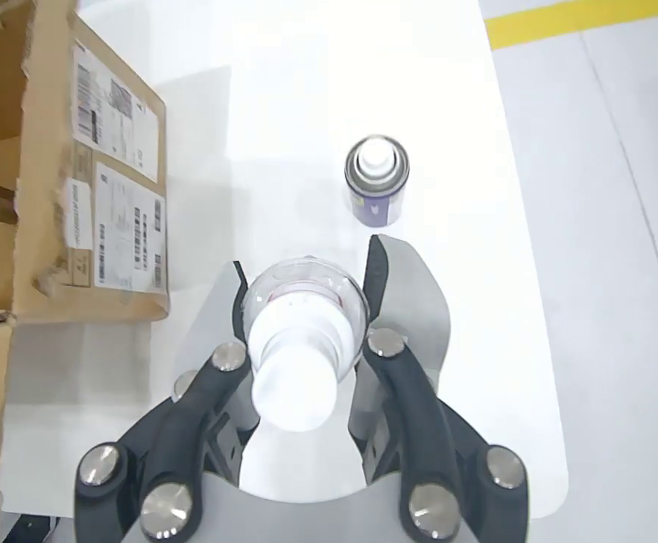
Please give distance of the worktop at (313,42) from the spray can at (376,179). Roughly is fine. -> 0.22m
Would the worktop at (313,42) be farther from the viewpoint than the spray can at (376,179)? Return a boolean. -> True
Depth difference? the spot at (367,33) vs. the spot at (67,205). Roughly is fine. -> 0.11m
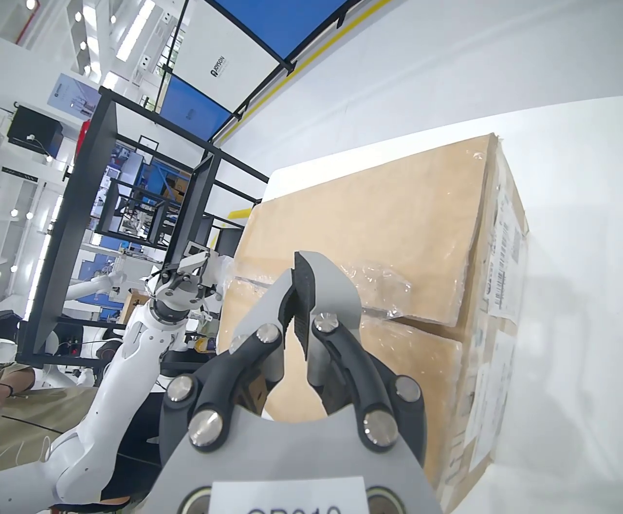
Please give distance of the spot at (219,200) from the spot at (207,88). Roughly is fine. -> 1.33m
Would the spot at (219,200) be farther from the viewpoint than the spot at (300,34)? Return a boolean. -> True
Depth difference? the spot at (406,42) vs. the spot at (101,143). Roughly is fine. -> 0.59m
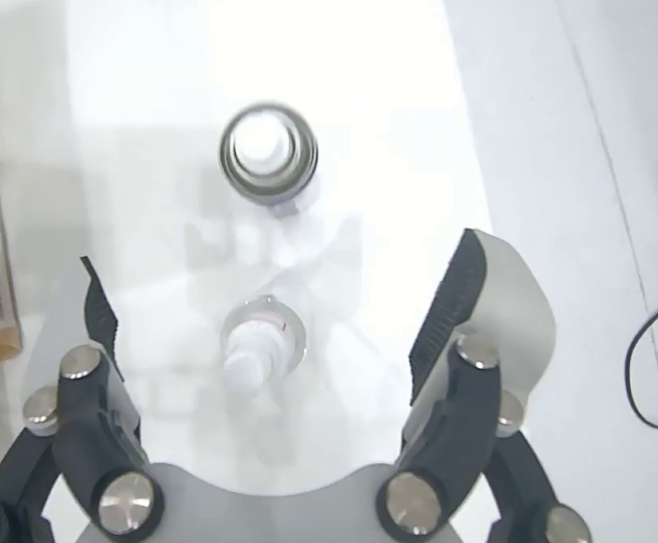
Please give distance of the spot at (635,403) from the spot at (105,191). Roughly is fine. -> 1.01m
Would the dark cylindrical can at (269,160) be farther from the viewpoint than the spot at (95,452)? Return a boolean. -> True
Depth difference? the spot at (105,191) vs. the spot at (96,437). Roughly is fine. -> 0.19m
